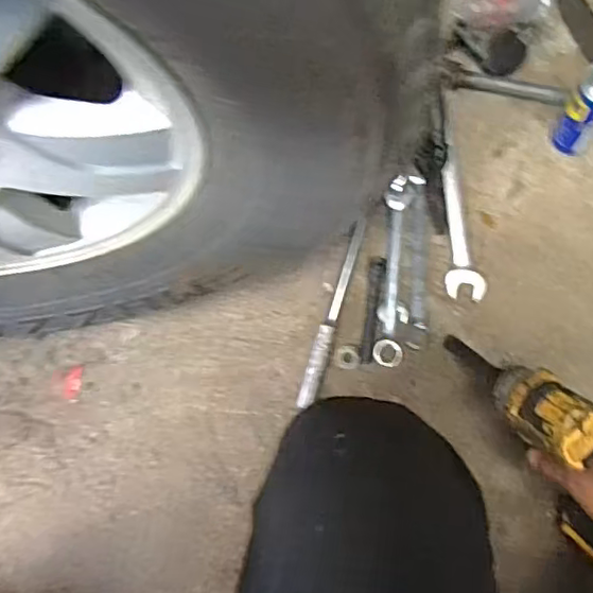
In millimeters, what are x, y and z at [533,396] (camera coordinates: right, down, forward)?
(217, 89, 551)

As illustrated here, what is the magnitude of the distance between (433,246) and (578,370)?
0.768 ft

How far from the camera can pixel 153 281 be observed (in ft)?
2.040

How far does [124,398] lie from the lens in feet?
2.600

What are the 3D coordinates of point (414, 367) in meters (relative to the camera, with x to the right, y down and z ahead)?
(0.146, 0.083, 0.746)

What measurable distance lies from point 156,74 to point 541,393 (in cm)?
40.7

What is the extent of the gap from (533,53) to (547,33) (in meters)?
0.036

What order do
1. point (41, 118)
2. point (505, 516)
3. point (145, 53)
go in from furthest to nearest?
1. point (505, 516)
2. point (41, 118)
3. point (145, 53)

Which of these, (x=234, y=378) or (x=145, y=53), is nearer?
(x=145, y=53)

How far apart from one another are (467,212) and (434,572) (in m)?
0.483

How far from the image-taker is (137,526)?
2.494ft

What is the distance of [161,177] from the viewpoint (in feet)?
1.572

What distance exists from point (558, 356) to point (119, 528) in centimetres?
54.2

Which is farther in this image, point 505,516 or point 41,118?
point 505,516

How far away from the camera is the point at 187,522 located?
755 millimetres

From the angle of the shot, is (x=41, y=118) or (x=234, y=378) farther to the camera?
(x=234, y=378)

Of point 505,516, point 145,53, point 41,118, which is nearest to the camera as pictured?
point 145,53

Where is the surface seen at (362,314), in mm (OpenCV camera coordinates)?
(87, 20, 774)

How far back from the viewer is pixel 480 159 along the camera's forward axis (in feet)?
2.567

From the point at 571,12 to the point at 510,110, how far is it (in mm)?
183

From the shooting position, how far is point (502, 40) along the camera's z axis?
76.6 centimetres

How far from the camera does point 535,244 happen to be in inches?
30.09

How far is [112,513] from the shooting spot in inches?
30.16
